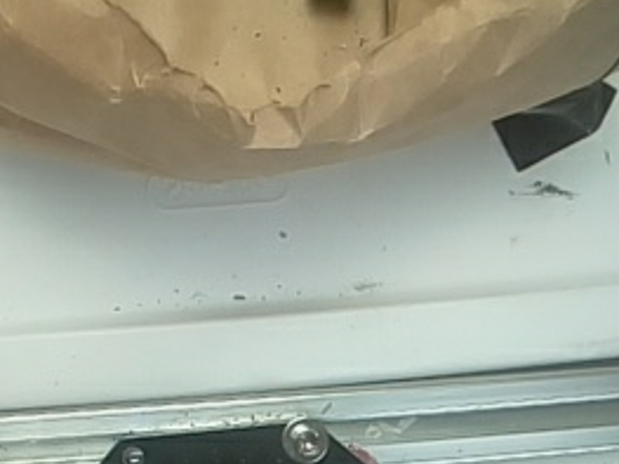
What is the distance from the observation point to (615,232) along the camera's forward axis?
283mm

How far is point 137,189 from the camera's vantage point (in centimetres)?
25.7

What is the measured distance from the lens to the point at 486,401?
0.267 meters

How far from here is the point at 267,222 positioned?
0.263 meters

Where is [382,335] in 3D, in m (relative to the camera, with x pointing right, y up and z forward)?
(0.024, -0.034, 0.263)

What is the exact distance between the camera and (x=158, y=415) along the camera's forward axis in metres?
0.247

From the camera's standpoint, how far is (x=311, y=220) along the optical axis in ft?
0.871

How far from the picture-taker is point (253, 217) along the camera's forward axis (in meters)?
0.262

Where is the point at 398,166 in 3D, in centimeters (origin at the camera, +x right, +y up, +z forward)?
(2.9, 2.1, 27.2)

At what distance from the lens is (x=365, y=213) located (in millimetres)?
269

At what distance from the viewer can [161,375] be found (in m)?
0.248
